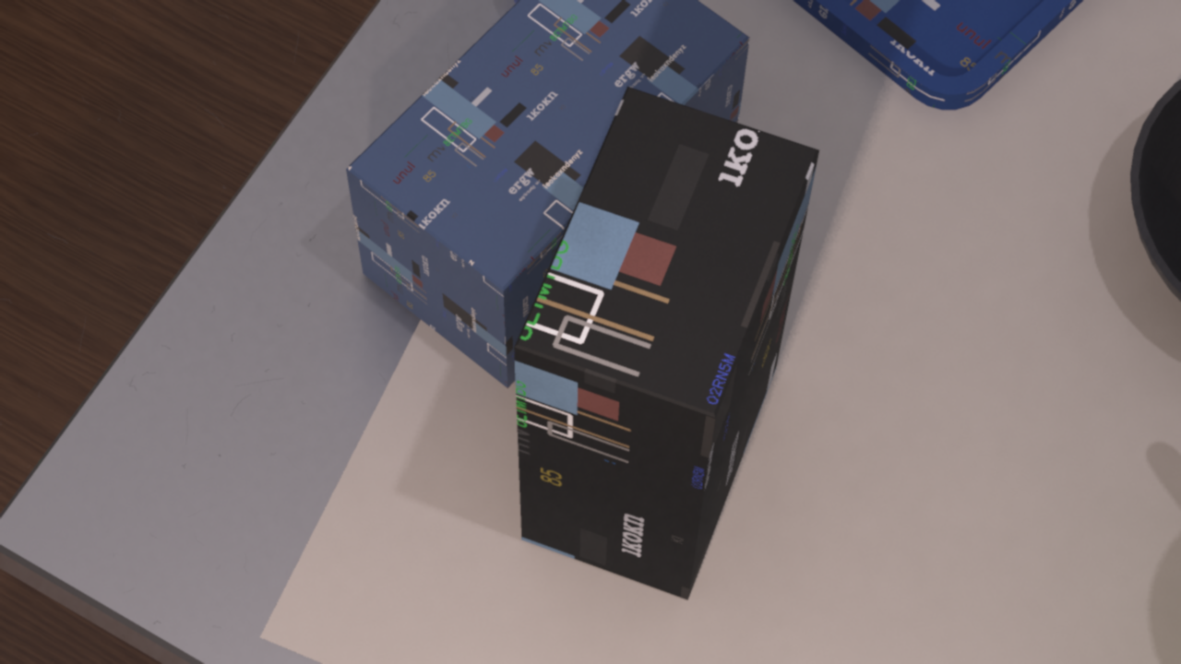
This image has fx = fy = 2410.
the point at <949, 187> range from camera (mm): 886
the point at <901, 640> to the box at pixel <657, 338> dist (mm): 185
greater camera distance (the point at <639, 546>, the box at pixel <657, 338>): point at <639, 546>
direct distance the point at <408, 187>–the point at <354, 596> (mm): 140
sensor-to-point at <538, 115> distance (mm): 806
lens-to-point at <901, 640> distance (mm): 812
lens-to-point at <354, 596> distance (mm): 816
depth reading for the point at <874, 428> (mm): 845
